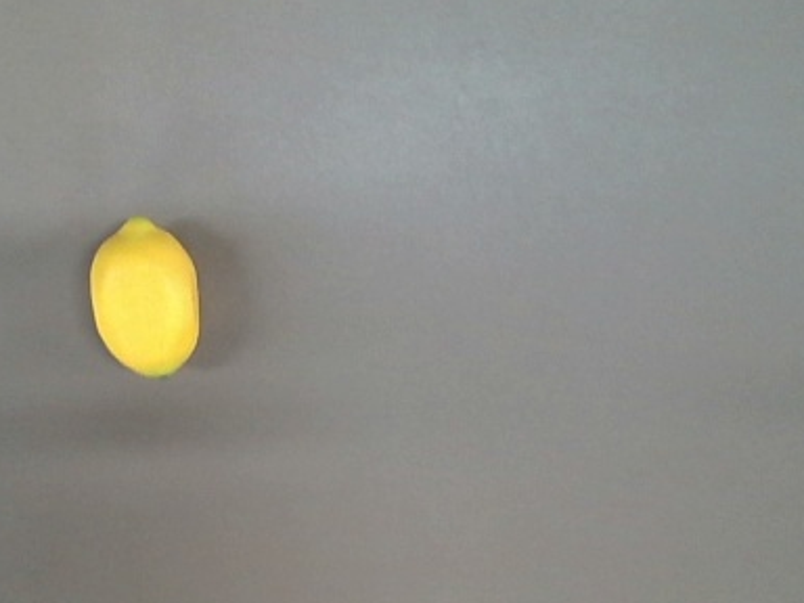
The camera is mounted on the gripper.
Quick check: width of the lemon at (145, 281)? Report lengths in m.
0.057

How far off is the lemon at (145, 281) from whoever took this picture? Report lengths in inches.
17.3

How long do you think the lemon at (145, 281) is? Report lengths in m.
0.088

